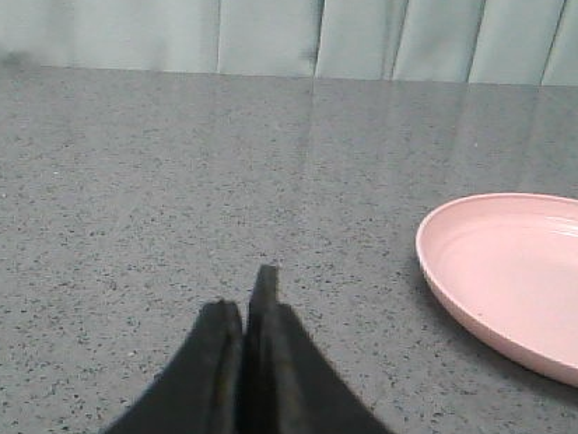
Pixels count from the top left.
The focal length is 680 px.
[request] Which sits closer to the camera, the spot at pixel (x=20, y=49) or the spot at pixel (x=240, y=415), in this frame?
[reply] the spot at pixel (x=240, y=415)
[request] Estimate the camera's range to the spot at pixel (x=475, y=279).
[reply] 17.3 in
[request] how far the spot at pixel (x=66, y=259) from the spot at pixel (x=392, y=94)
[reply] 18.4 in
[request] For this image, is the spot at pixel (x=66, y=259) less than 30 in away from the camera? (Y/N)
[reply] Y
[request] From where the camera stands, is the spot at pixel (x=392, y=94) or the spot at pixel (x=226, y=182) closer?
[reply] the spot at pixel (x=226, y=182)
[request] Is the spot at pixel (x=60, y=81) more than 37 in from where the picture was taken? (Y/N)
[reply] N
[request] What distance separates the spot at pixel (x=240, y=415) from the spot at pixel (x=226, y=182)?
[reply] 17.2 in
